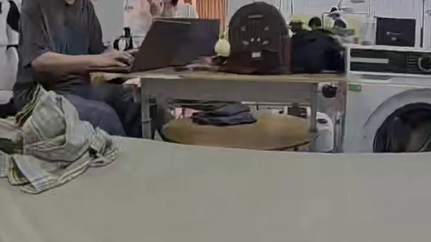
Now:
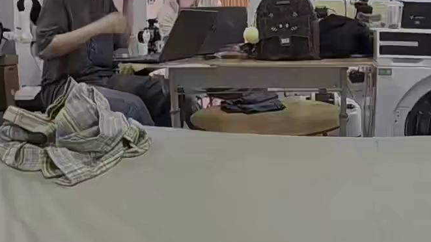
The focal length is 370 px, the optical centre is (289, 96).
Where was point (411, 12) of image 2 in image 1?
[387, 28]
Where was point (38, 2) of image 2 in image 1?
[15, 5]
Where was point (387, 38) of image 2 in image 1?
[357, 55]
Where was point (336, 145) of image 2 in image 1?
[309, 159]
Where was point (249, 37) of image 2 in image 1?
[220, 50]
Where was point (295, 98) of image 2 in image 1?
[267, 112]
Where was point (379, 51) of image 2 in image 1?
[350, 67]
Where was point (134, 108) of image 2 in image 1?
[105, 117]
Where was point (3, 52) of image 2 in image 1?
out of view
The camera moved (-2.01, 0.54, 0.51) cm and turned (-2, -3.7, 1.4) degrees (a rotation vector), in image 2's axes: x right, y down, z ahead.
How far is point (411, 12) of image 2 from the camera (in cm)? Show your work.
Same point in image 1: (387, 28)
Lens distortion: too large to triangulate
Estimated depth ≈ 723.9 cm
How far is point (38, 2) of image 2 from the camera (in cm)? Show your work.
Same point in image 1: (15, 5)
Lens distortion: too large to triangulate
Estimated depth ≈ 299.1 cm
